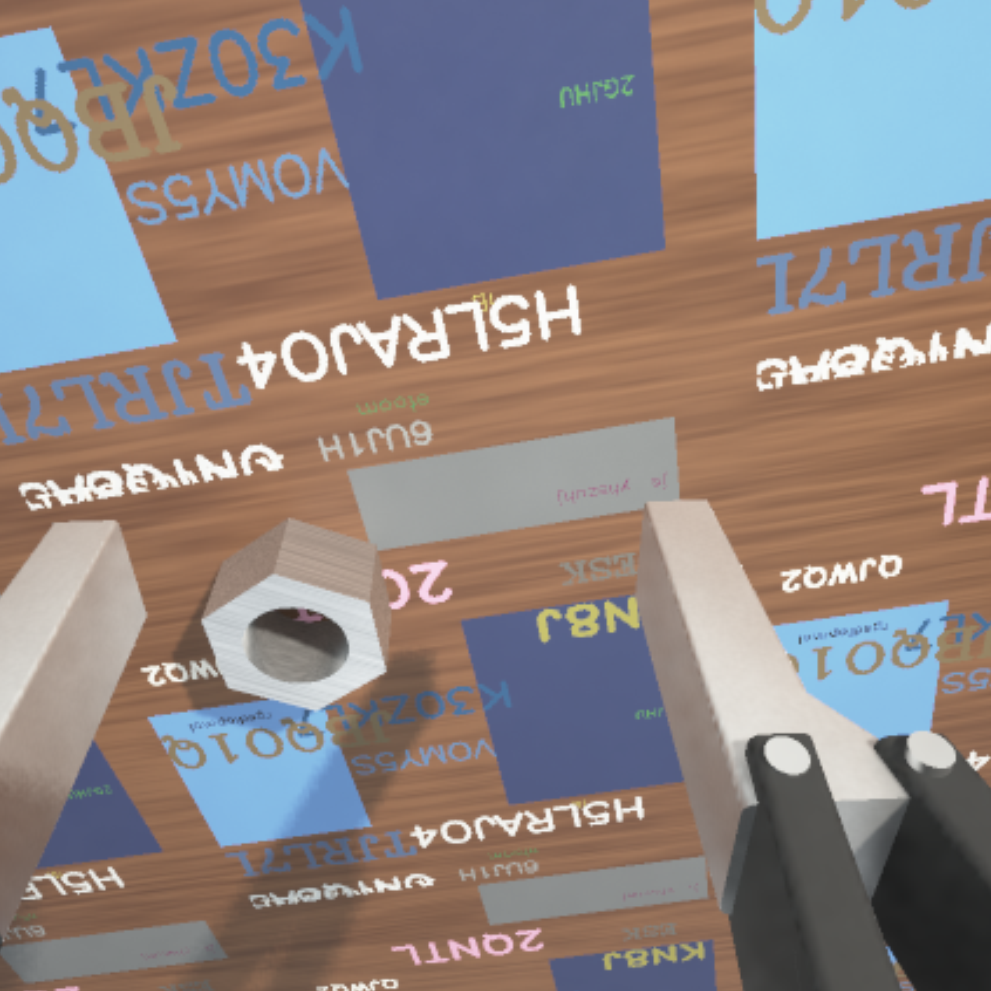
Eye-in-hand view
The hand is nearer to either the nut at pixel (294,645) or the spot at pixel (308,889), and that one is the nut at pixel (294,645).
